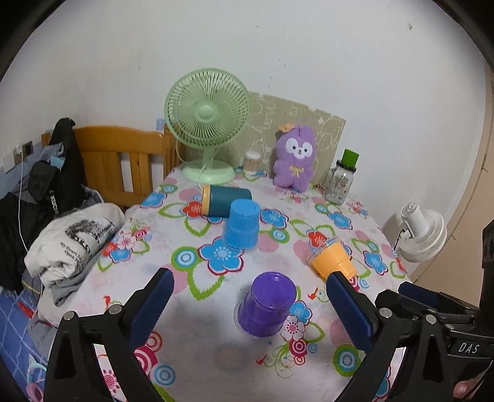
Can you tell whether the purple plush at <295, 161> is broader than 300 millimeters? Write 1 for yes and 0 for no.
0

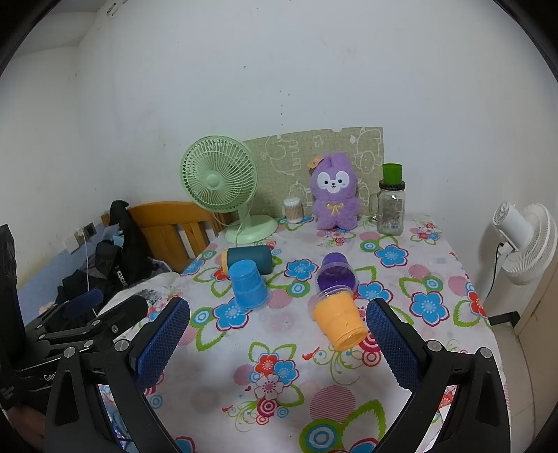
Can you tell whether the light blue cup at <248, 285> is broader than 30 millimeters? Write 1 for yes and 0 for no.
1

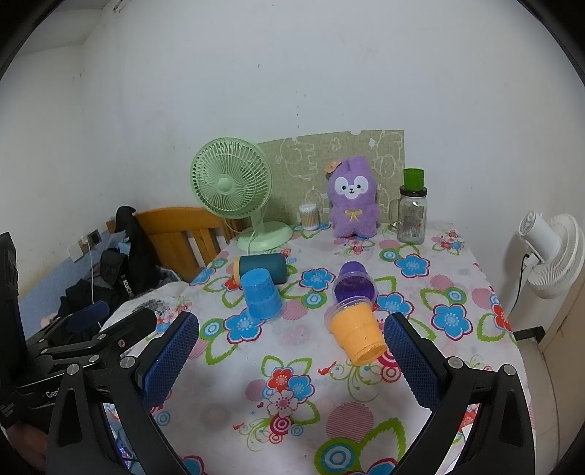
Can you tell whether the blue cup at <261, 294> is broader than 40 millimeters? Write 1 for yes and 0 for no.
1

